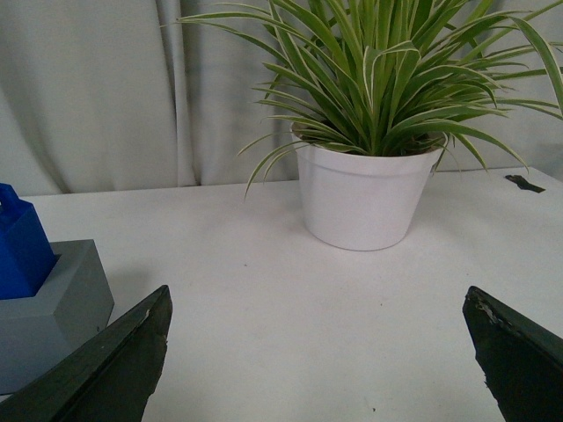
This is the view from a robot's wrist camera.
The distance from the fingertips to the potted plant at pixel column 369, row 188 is 0.293 m.
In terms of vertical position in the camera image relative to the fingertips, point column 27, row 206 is further up.
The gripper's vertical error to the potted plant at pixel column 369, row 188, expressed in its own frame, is 0.094 m down.
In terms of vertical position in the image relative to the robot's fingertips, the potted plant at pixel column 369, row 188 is further up.
